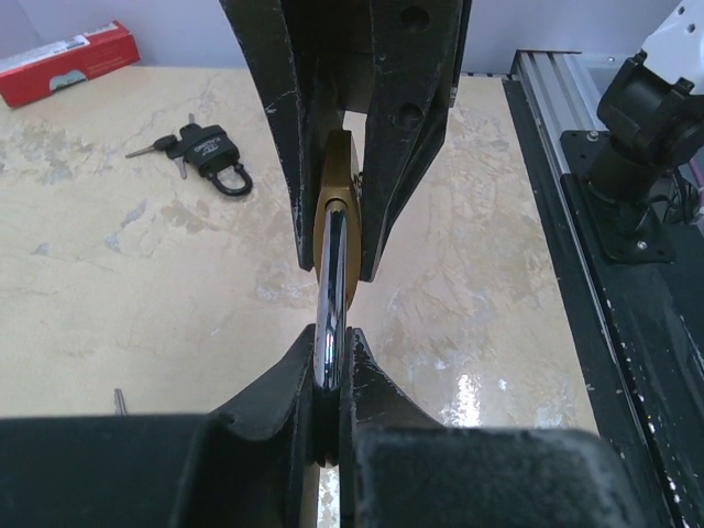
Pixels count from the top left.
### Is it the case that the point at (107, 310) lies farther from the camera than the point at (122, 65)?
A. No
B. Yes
A

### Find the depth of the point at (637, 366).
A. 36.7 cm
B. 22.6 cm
A

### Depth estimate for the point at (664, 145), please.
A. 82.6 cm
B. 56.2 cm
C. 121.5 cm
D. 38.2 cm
D

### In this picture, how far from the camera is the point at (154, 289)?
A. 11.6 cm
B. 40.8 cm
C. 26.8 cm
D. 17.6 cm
B

